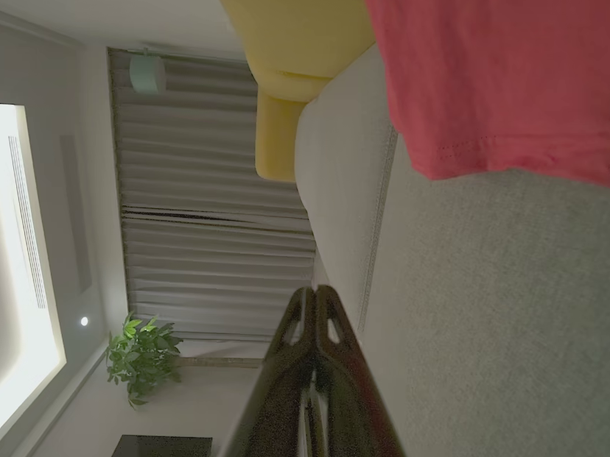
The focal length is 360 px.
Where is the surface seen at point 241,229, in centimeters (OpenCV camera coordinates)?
(-67.1, 2.0, 385.8)

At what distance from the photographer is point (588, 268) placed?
133 millimetres

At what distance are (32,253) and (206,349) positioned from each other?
6.533 ft

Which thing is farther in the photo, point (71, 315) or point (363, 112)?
point (71, 315)

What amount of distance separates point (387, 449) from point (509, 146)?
0.490ft

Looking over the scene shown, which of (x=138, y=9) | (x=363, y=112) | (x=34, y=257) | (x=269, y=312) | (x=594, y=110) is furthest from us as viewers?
(x=269, y=312)

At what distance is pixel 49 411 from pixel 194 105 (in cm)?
292.1

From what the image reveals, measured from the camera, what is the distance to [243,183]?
3.736 metres

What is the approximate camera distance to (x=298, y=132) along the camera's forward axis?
2478mm

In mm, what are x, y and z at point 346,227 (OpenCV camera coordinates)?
(78, -2, 686)

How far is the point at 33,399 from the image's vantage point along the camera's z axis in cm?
258.5

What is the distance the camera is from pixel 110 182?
3.547 metres

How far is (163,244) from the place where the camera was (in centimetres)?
384.8

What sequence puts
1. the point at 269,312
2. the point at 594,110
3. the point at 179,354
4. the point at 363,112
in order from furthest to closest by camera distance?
1. the point at 269,312
2. the point at 179,354
3. the point at 363,112
4. the point at 594,110

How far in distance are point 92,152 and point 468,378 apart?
395.2cm

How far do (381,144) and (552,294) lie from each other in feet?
1.467

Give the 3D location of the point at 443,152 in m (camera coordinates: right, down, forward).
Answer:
(0.071, -0.038, 0.188)

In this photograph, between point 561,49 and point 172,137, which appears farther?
point 172,137

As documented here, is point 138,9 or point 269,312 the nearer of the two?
point 138,9

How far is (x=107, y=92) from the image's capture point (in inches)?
133.10

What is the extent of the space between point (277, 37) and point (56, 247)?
9.860 ft

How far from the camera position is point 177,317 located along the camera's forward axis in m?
4.071

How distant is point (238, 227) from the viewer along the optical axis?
12.637 ft
